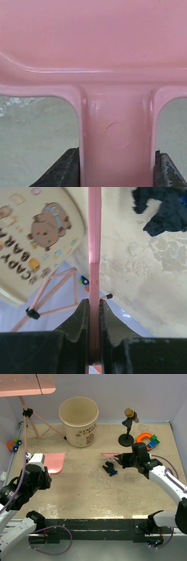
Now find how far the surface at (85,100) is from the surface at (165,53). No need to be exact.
5 cm

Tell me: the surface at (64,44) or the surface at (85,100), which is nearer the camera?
The surface at (85,100)

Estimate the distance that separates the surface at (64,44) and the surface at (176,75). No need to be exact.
5 cm

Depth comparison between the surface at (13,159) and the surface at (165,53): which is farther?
The surface at (13,159)

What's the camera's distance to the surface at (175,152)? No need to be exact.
35 cm

